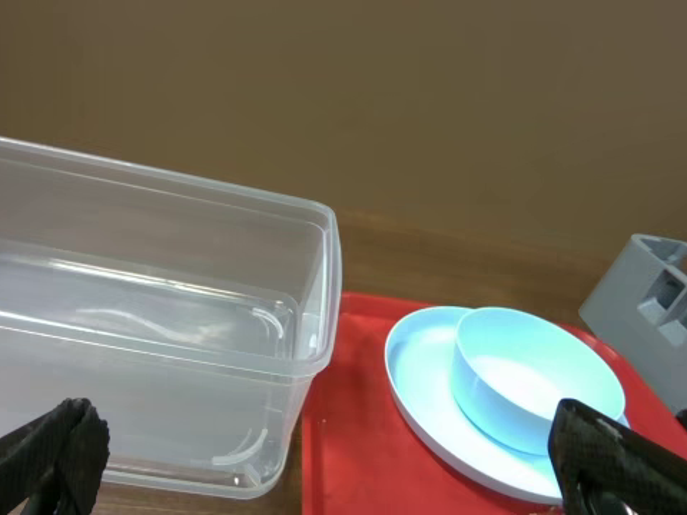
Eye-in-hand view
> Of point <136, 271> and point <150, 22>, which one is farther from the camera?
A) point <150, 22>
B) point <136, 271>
A
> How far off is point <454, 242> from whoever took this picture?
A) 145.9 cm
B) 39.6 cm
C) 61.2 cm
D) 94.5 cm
C
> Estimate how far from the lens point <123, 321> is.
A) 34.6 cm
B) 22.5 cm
A
